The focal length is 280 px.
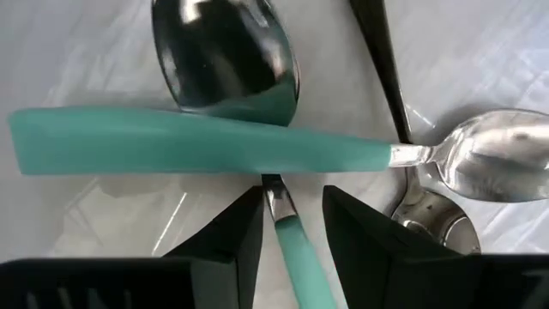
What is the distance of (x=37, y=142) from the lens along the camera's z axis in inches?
2.46

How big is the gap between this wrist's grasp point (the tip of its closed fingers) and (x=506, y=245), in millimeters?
83

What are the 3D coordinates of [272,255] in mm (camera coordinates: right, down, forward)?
(-1, 38, 106)

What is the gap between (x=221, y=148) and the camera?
0.073 meters

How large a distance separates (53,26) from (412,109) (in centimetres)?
10.3

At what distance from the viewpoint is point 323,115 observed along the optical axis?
8.9 cm

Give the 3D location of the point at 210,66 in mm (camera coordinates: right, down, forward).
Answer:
(-17, -24, 75)

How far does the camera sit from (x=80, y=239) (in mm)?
91

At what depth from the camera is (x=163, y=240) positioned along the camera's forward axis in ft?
0.309

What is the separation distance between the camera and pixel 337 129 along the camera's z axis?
90 mm

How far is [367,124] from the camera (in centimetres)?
9.0

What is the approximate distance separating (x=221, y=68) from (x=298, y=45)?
23 mm

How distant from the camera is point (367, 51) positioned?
0.269 ft

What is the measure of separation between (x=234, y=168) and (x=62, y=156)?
40 mm

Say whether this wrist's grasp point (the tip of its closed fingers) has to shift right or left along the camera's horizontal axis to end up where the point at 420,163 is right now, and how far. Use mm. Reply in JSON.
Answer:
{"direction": "right", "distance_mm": 39}

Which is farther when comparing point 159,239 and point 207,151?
point 159,239

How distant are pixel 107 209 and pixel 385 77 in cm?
9.4

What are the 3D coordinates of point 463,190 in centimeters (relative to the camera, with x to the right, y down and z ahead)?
(6.6, 1.3, 9.7)

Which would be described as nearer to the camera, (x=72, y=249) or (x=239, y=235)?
(x=239, y=235)

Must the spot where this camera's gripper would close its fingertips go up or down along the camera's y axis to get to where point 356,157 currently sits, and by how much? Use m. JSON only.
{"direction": "up", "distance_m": 0.018}

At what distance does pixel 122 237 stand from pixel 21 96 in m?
0.050

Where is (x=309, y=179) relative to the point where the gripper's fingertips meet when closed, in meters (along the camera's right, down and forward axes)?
(0.002, -0.009, -0.008)

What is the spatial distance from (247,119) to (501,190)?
9.1 centimetres

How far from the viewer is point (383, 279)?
65 millimetres
